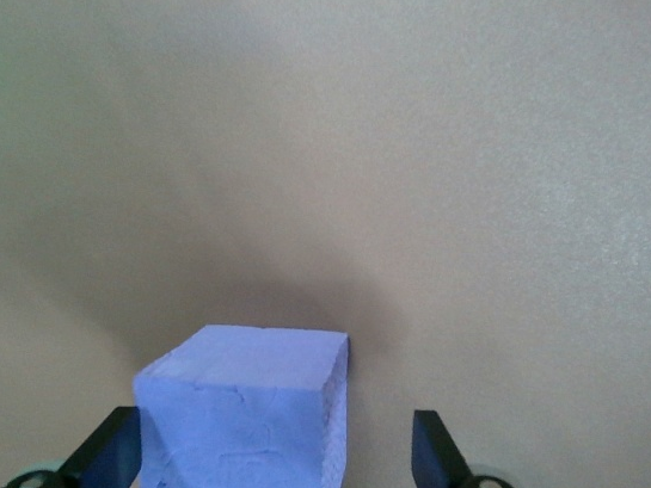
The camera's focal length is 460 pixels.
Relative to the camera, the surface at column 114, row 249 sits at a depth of 19.3 cm.
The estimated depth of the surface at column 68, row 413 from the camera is 21.1 cm.
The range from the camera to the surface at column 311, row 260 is 18.3 cm.
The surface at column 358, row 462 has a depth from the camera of 19.6 cm.
